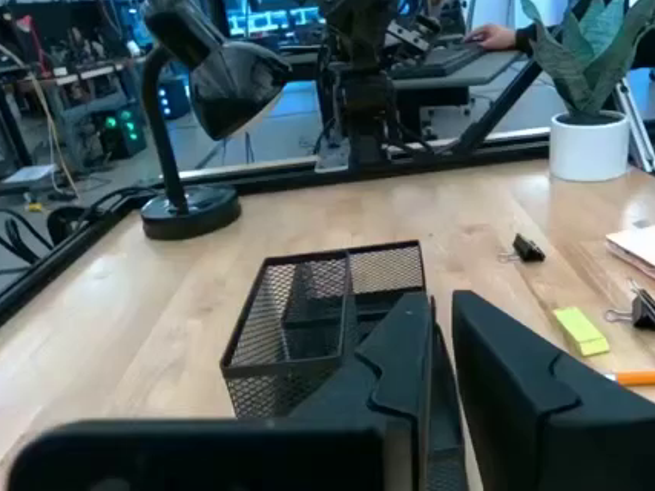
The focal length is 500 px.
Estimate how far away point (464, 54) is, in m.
1.385
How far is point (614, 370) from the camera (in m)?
0.327
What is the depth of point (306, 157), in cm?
84.7
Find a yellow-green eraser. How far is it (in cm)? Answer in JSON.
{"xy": [585, 336], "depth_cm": 35.4}
